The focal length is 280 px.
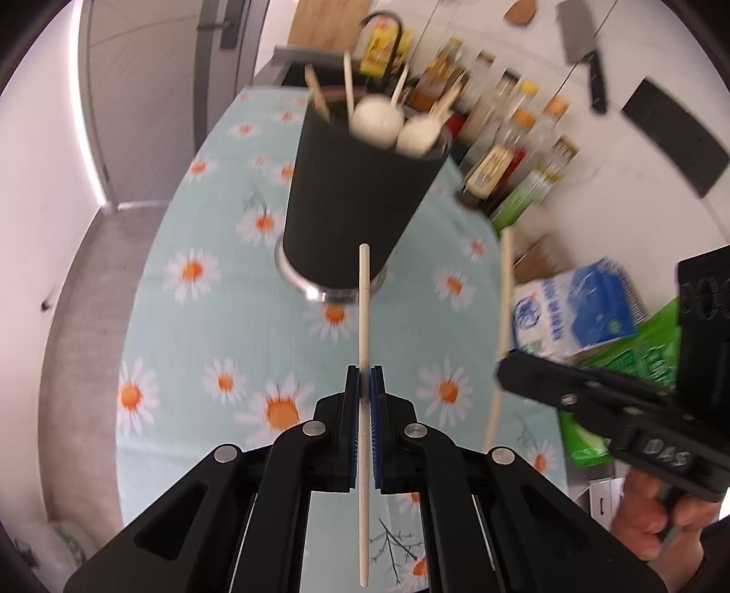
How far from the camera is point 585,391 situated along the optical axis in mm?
90

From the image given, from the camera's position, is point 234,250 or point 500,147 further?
point 500,147

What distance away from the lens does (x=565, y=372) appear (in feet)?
0.347

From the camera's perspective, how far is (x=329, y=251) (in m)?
0.219

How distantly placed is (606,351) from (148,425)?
474 millimetres

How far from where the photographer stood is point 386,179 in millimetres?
159

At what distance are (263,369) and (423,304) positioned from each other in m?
0.178

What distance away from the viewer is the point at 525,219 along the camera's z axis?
34.2 centimetres

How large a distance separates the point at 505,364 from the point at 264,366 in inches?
7.10

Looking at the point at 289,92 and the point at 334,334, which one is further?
the point at 289,92

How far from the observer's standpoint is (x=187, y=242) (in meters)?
0.249

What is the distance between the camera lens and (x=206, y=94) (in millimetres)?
794

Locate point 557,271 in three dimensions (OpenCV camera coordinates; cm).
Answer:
(25.0, -4.4, 30.7)

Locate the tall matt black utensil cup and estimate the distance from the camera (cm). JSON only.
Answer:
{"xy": [360, 195], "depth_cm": 17.0}

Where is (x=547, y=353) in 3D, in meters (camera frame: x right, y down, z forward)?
(0.225, 0.060, 0.295)

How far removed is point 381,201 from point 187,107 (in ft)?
4.241

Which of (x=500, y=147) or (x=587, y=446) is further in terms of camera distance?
(x=500, y=147)

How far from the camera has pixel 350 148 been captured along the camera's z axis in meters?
0.143

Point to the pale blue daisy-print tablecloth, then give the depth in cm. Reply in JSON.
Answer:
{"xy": [219, 319], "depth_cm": 22.5}
